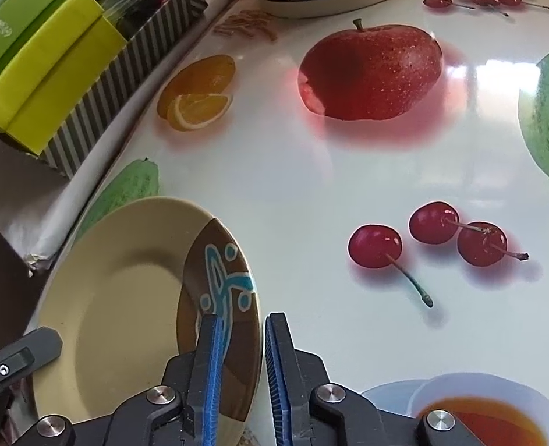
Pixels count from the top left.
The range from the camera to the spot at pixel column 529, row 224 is 0.110 m.
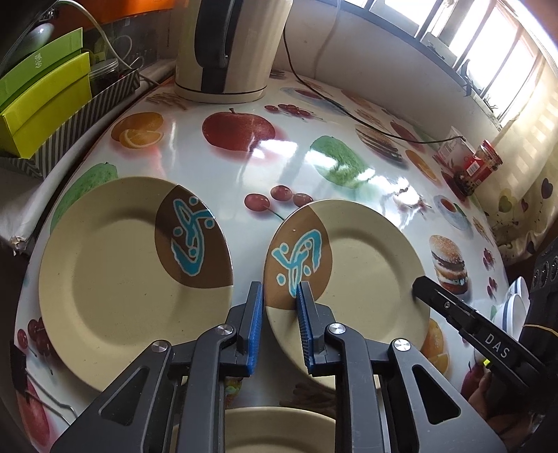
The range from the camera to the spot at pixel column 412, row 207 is 0.235 m.
